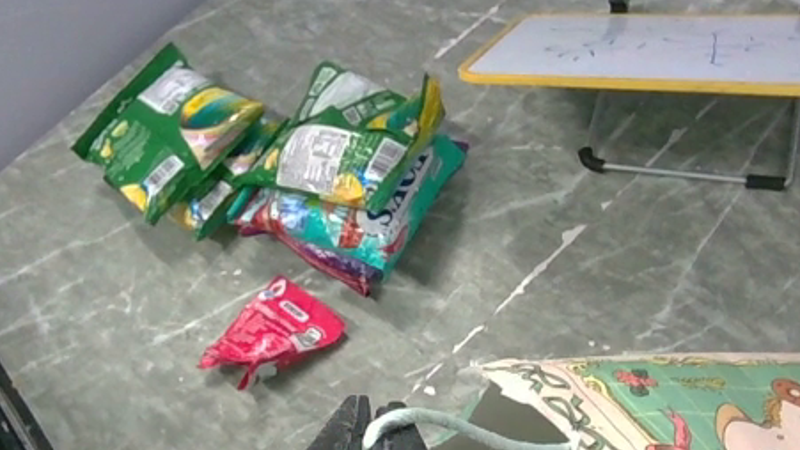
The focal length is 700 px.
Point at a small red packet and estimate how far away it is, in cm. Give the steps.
Position in the image: (274, 333)
Edge pixels: (239, 382), (316, 299)
Size in the image = √((316 - 239)² + (382 - 299)²) = 113 px
Real size ≈ 9.3 cm
Distance = focal length × real size / size in the image = 700 × 9.3 / 113 = 57.6 cm
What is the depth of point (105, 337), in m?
0.606
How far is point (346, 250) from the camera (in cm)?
51.7
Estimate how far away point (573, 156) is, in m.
0.567
